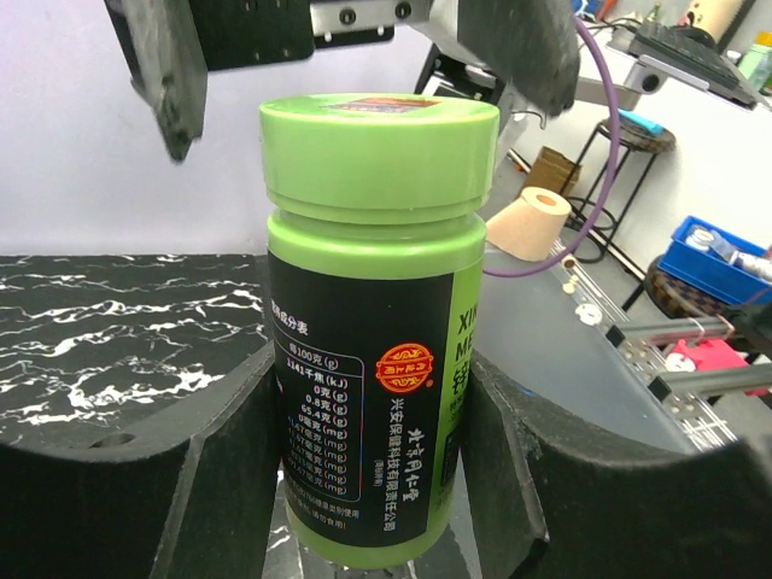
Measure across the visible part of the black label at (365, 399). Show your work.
Real size ≈ 3.6 cm
Edge pixels: (283, 401), (441, 398)
Size in the image = √((441 - 283)² + (401 - 398)²) = 158 px
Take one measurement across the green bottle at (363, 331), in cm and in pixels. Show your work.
Real size ≈ 4.4 cm
Edge pixels: (274, 331), (472, 331)
Size in the image = 472 - 274 = 198 px
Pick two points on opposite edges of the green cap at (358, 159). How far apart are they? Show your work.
Real size ≈ 4.3 cm
Edge pixels: (263, 159), (492, 159)
Size in the image = 492 - 263 = 229 px
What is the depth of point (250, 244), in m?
0.769
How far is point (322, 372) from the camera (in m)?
0.098
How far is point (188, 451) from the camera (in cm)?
7.1
